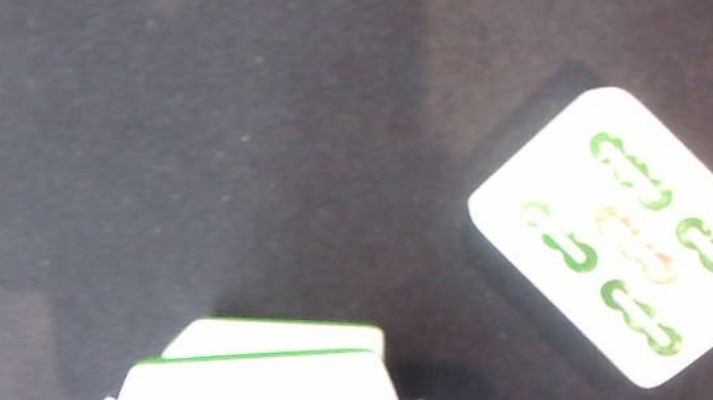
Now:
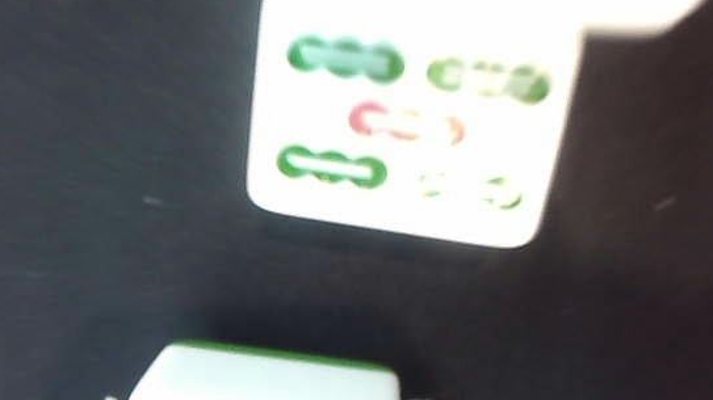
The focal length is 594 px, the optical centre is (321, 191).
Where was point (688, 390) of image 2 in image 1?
out of view
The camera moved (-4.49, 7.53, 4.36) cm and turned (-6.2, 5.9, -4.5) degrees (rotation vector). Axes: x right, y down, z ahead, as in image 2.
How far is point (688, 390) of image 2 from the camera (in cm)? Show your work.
Same point in image 1: out of view, so can't triangulate
Depth by eye: about 11.6 cm
